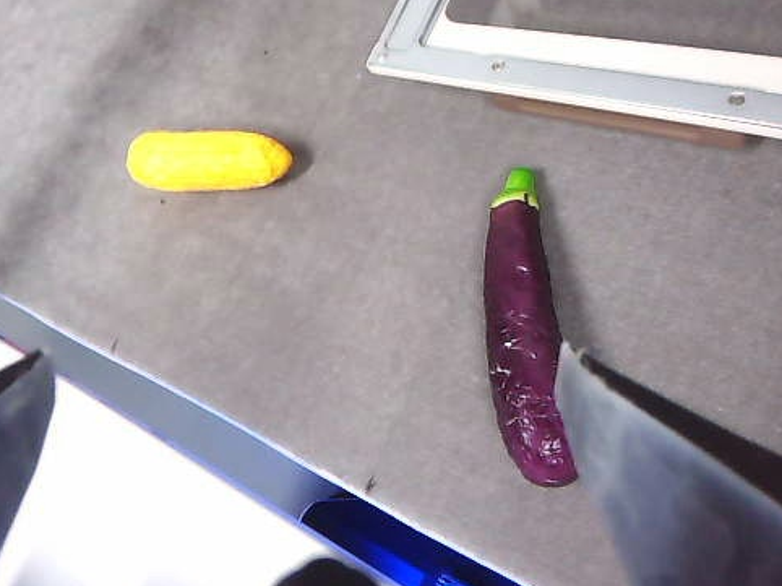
Does the width of the eggplant exceed 0.6 inches?
=> Yes
The corn cob is how far from the camera? No need to be exact. Reply in plain English.
=> Estimated at 19 inches.
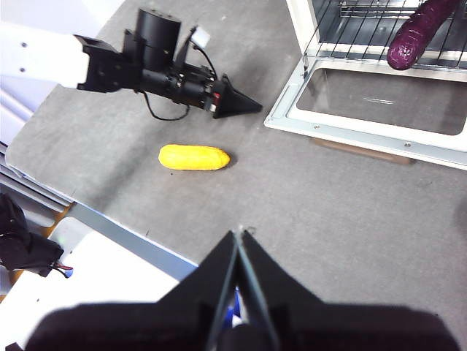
Does the width of the corn cob exceed 4 inches?
=> No
The eggplant is how far from the camera? No need to be exact. Reply in plain English.
=> Estimated at 15 inches.
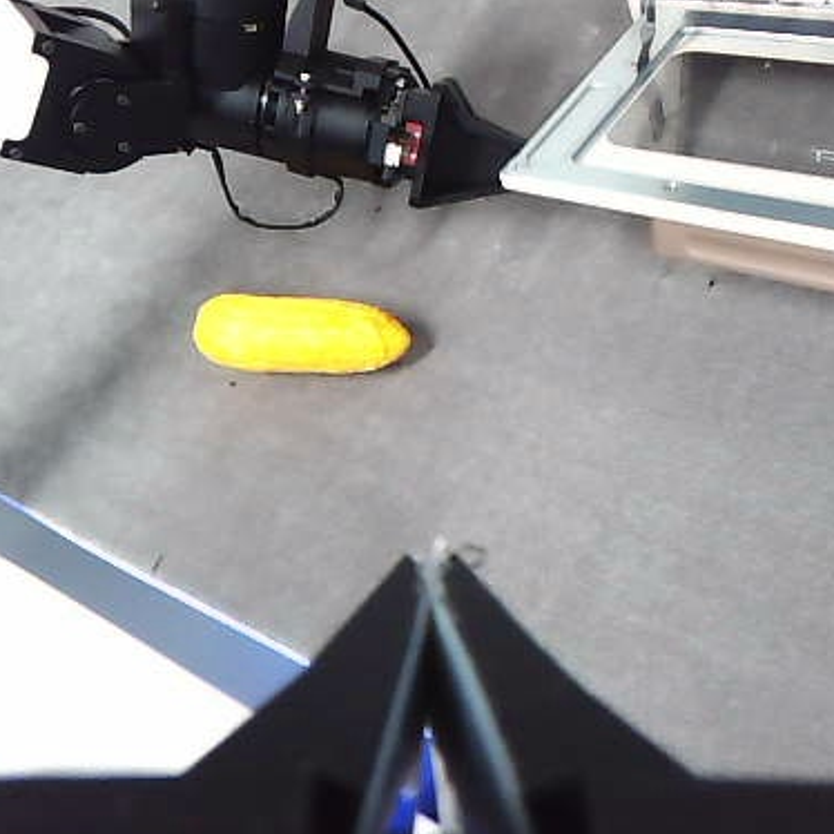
The corn cob is how far from the camera? No need to be exact. Reply in plain English.
=> Estimated at 21 inches.
